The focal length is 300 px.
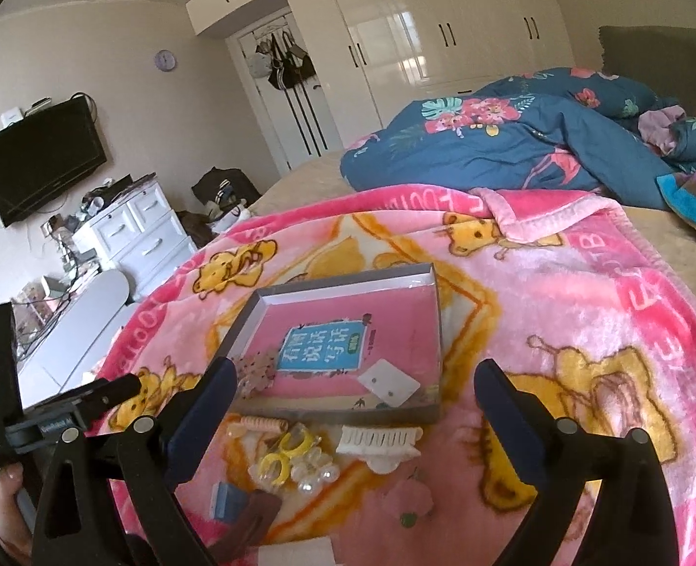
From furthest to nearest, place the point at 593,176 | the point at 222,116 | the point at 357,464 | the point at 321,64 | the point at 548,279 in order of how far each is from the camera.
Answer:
the point at 222,116
the point at 321,64
the point at 593,176
the point at 548,279
the point at 357,464

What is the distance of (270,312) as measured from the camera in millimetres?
507

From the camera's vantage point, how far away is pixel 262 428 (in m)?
0.306

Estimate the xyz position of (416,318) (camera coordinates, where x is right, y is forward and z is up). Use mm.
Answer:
(90, 388, -46)

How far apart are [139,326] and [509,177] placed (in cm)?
85.1

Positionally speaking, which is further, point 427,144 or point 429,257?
point 427,144

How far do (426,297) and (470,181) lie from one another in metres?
0.281

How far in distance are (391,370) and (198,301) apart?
0.465 m

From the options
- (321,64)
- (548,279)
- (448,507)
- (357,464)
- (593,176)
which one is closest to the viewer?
(448,507)

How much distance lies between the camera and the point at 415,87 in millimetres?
2120

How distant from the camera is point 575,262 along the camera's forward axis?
13.50 inches

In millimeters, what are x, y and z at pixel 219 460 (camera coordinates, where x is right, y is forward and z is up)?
(-152, 287, -209)

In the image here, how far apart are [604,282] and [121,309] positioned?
1587 millimetres

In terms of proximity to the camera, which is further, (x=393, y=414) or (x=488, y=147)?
(x=488, y=147)

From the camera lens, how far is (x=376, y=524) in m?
0.194

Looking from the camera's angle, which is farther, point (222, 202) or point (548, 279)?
point (222, 202)

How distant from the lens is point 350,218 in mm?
640

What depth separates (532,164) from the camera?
515mm

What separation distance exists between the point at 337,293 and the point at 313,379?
0.523 ft

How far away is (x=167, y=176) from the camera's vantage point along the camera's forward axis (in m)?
1.837

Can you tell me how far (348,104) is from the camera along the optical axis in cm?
232.1

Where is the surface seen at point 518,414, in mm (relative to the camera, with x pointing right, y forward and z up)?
(50, 73, -39)

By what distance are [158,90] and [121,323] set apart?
185.9cm
